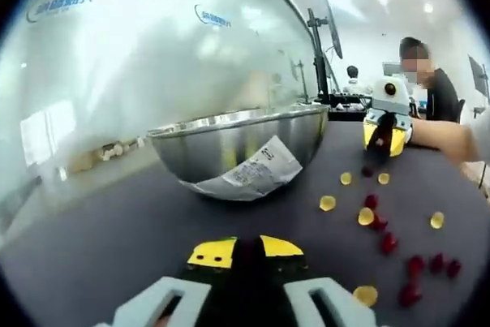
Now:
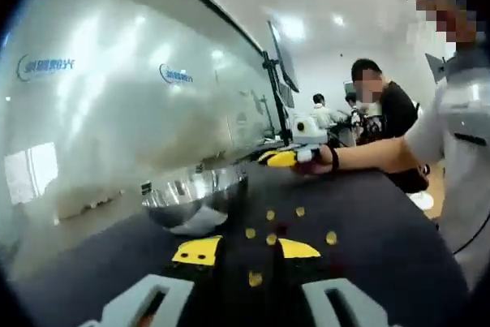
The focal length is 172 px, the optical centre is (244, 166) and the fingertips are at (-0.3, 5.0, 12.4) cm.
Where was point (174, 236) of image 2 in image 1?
[198, 199]
